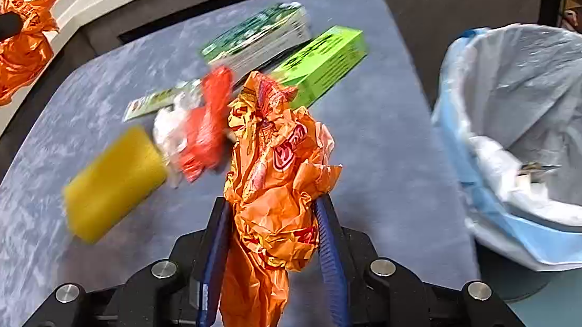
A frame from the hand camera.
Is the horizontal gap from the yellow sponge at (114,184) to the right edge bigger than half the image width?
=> yes
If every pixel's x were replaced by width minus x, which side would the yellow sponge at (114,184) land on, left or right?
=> right
